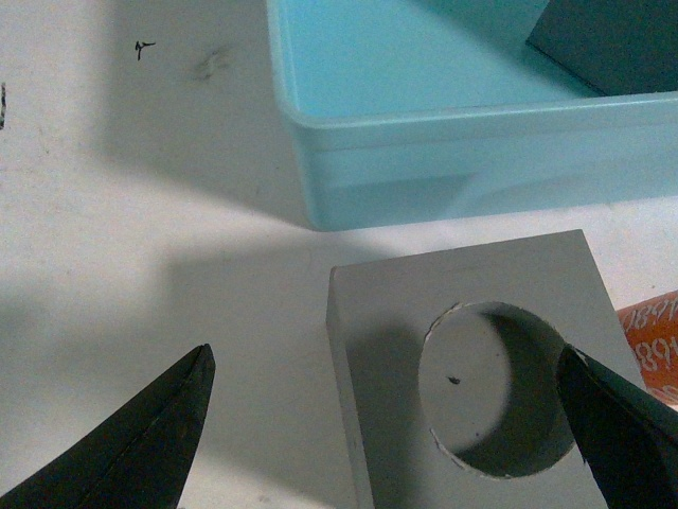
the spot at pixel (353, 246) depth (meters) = 0.226
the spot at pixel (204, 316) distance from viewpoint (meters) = 0.209
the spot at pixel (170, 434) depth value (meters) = 0.080
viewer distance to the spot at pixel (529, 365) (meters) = 0.138
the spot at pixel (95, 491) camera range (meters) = 0.060
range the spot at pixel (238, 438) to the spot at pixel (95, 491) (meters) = 0.139
